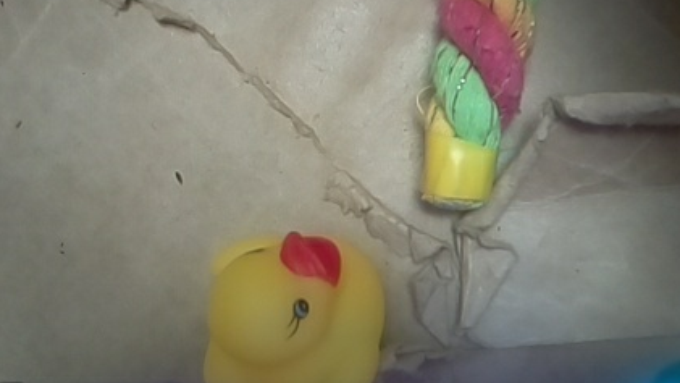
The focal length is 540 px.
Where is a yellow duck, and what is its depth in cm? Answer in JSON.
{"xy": [294, 319], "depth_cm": 8.1}
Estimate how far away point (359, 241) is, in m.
0.108
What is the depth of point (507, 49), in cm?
9.3
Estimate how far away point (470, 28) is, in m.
0.092
